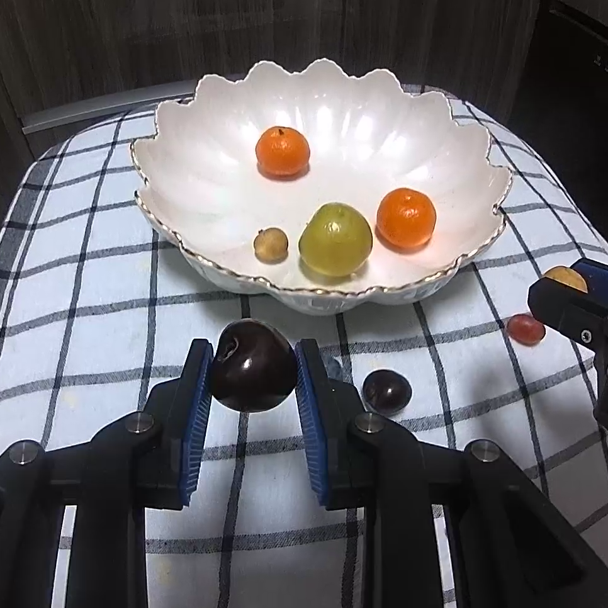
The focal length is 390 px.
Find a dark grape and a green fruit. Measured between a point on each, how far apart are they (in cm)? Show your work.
Dark grape: pixel (386, 389), depth ≈ 19.0 cm
Green fruit: pixel (333, 239), depth ≈ 23.2 cm
Difference in the image plane ≈ 8.4 cm
Depth difference = 23.2 − 19.0 = 4.2 cm
Straight-line distance = √(difference in the image plane² + depth difference²) = √(8.4² + 4.2²) = 9.4 cm
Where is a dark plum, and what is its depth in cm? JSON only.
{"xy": [252, 374], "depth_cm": 10.7}
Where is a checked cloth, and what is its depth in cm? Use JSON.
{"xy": [82, 302], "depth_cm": 26.0}
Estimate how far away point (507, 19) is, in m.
0.533
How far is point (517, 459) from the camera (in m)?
0.166
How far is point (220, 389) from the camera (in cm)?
10.8
